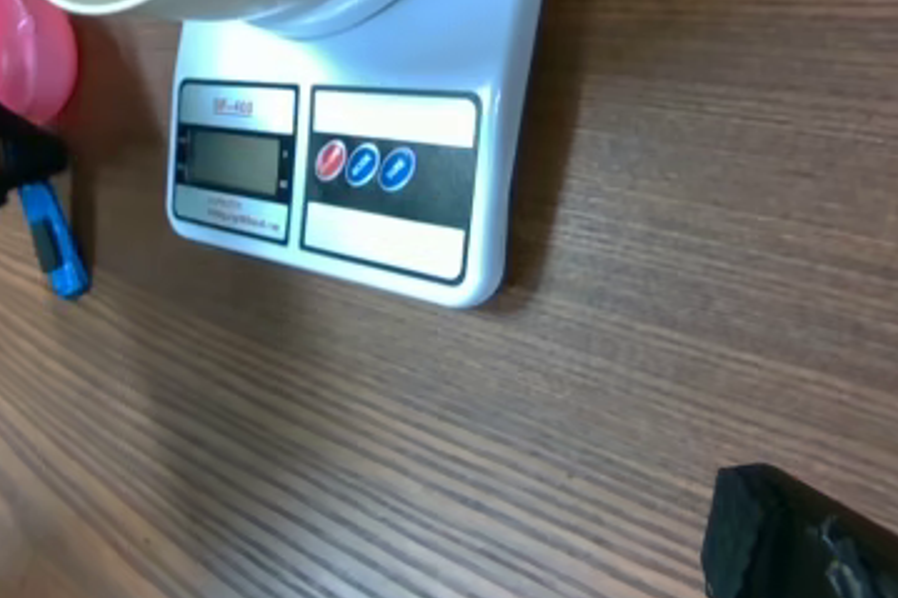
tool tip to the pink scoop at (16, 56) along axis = 12.8 inches.
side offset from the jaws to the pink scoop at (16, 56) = Left by 6.6 inches.
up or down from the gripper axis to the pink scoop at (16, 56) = Down.
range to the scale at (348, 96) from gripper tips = 7.0 inches.
